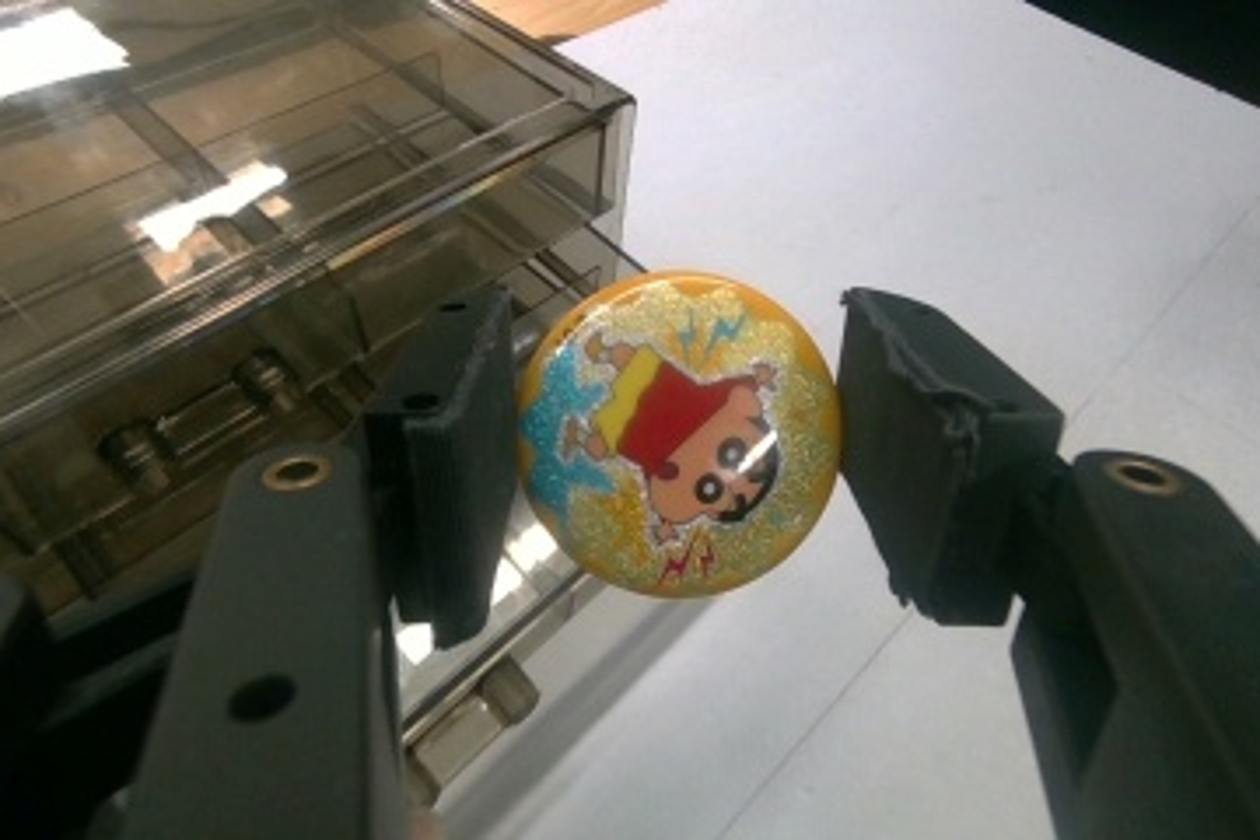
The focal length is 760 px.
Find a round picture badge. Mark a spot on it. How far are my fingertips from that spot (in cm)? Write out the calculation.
Where the fingertips would meet: at (660, 387), depth ≈ 10.8 cm
Round picture badge: at (680, 432), depth ≈ 9.4 cm
Forward = object depth - fingertip depth = 9.4 - 10.8 = -1.4 cm
Right of the fingertips ≈ 0.2 cm
Down from the fingertips ≈ 0.6 cm
Distance = sqrt(forward^2 + right^2 + down^2) = sqrt((-1.4)^2 + 0.2^2 + 0.6^2) = 1.5 cm
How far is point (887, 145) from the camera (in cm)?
36.2
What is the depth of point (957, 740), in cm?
20.0
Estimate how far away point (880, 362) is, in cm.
9.4
